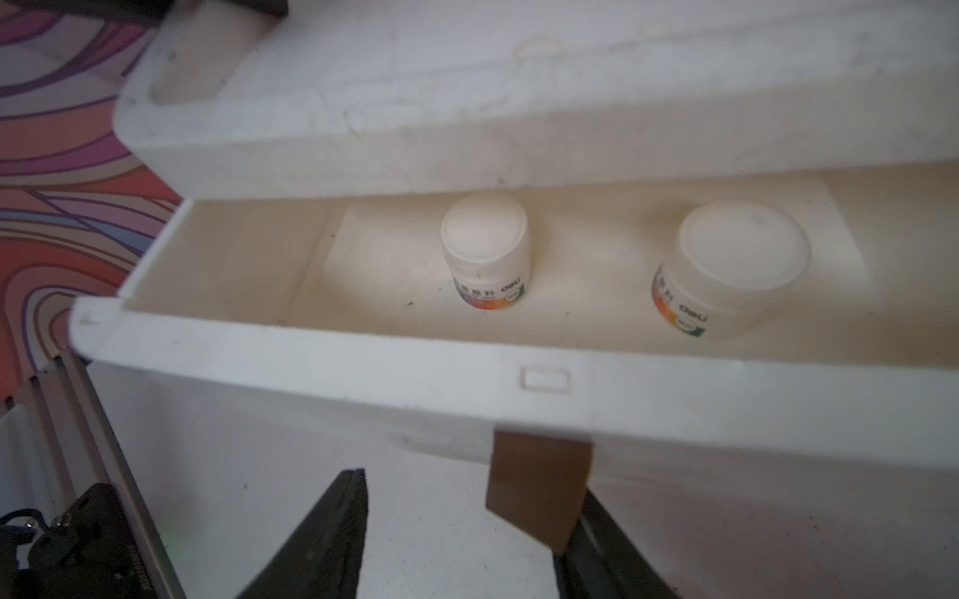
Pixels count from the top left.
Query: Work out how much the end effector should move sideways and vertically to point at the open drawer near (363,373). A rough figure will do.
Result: left by 3 cm, then up by 4 cm
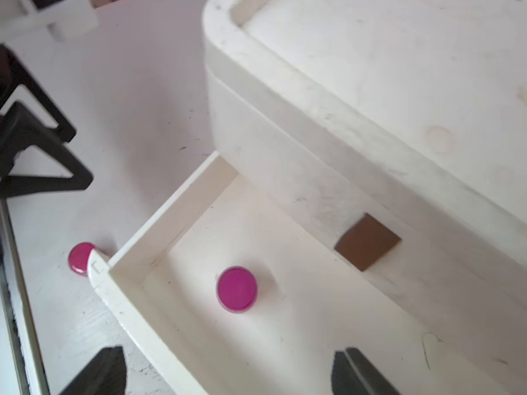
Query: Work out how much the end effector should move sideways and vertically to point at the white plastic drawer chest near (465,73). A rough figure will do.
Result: right by 12 cm, then up by 7 cm
